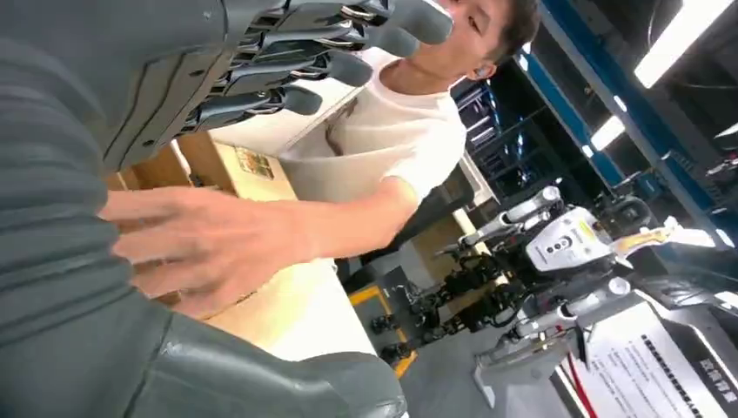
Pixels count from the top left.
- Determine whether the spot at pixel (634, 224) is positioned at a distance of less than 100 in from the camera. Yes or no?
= Yes
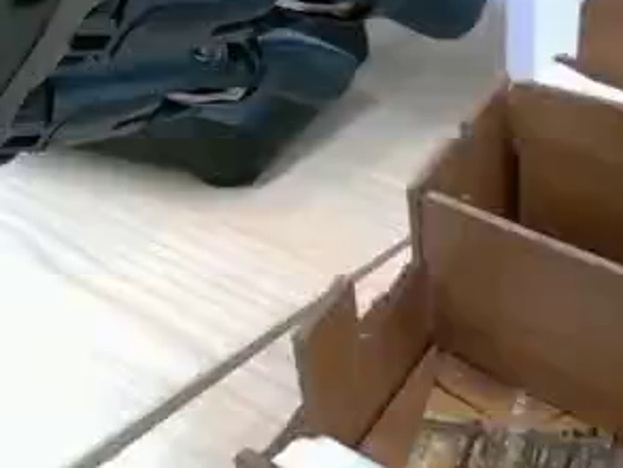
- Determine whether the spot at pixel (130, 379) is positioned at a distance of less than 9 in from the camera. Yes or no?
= No
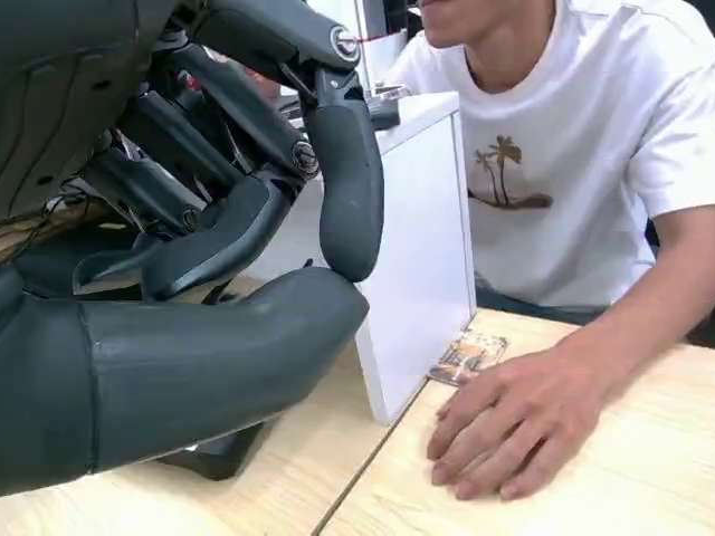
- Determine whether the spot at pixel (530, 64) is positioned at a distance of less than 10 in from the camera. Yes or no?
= No
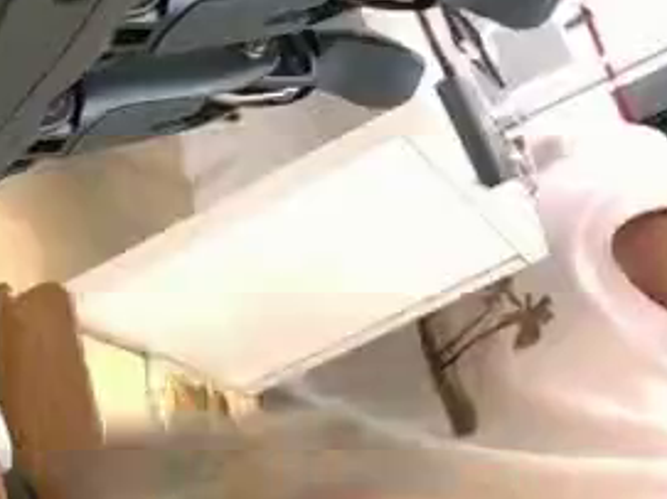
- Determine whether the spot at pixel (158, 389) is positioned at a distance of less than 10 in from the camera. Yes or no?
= No
